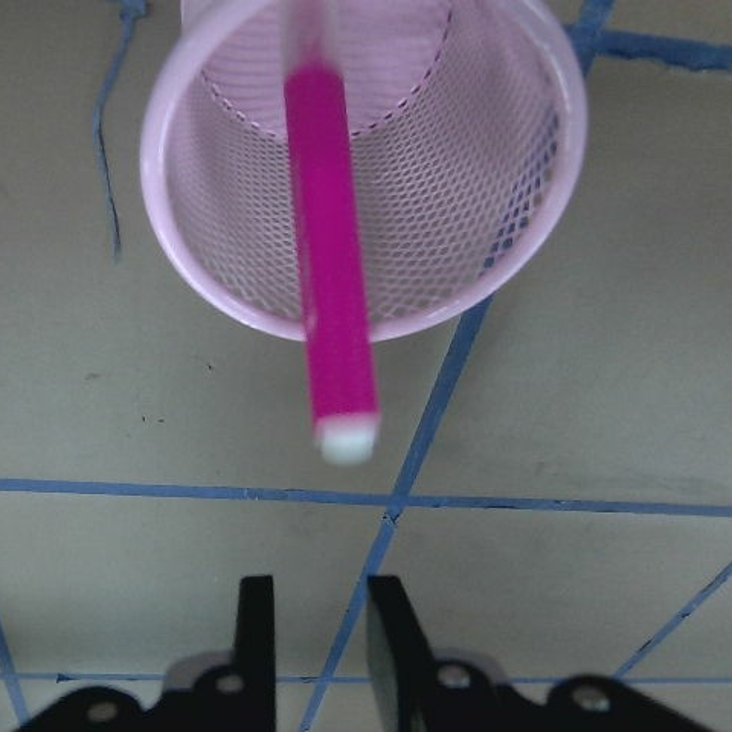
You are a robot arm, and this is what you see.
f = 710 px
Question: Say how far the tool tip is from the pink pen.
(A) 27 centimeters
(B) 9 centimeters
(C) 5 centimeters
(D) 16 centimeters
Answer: (B) 9 centimeters

